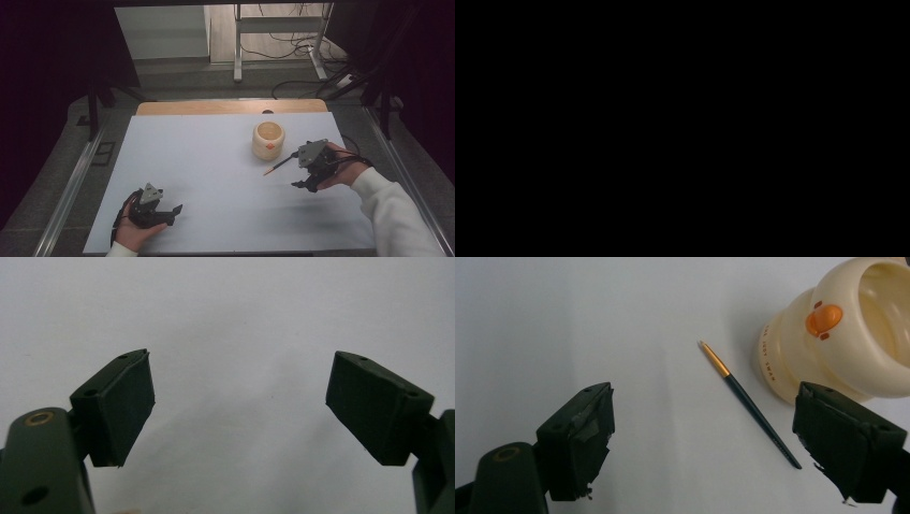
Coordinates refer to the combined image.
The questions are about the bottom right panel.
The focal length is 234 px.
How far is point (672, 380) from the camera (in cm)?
20.6
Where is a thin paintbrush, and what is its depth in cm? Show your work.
Pixel: (749, 403)
Edges: (700, 341), (799, 468)
Apparent span = sqrt((799 - 700)**2 + (468 - 341)**2) = 161 px
Real span ~ 15.0 cm
Distance from the camera = focal length * real span / apparent span = 234 * 15.0 / 161 = 21.8 cm
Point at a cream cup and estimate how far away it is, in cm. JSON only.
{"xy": [842, 337], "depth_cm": 14.4}
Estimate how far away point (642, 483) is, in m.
0.183
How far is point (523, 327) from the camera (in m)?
0.184
